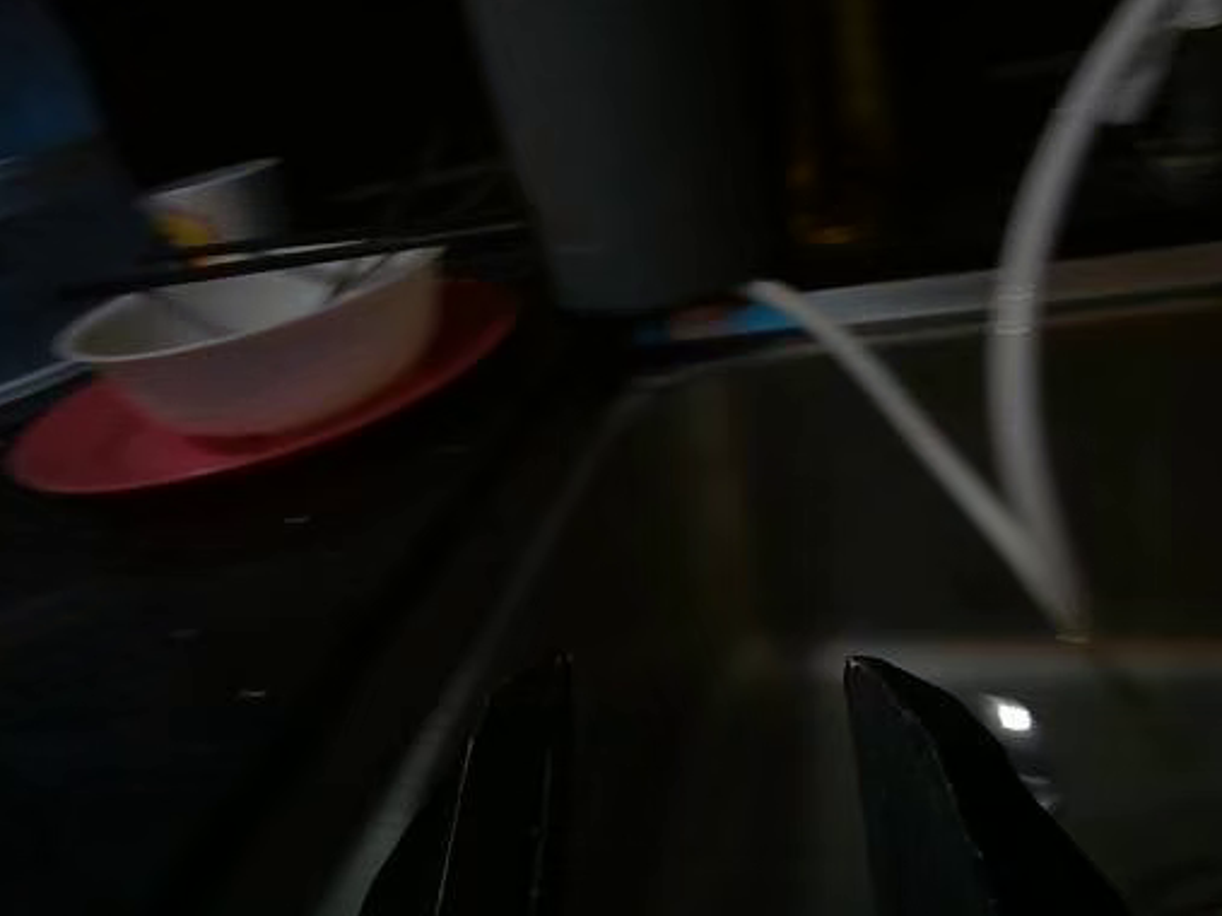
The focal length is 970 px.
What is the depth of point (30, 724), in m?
0.257
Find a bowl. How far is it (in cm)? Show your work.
Location: (263, 353)
Edge pixels: (102, 376), (436, 327)
Apparent size = sqrt((436 - 102)^2 + (376 - 327)^2) = 338 px
True size: about 12.7 cm
Depth = focal length * true size / apparent size = 970 * 12.7 / 338 = 36.4 cm
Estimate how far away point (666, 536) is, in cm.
44.9
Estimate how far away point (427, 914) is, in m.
0.069
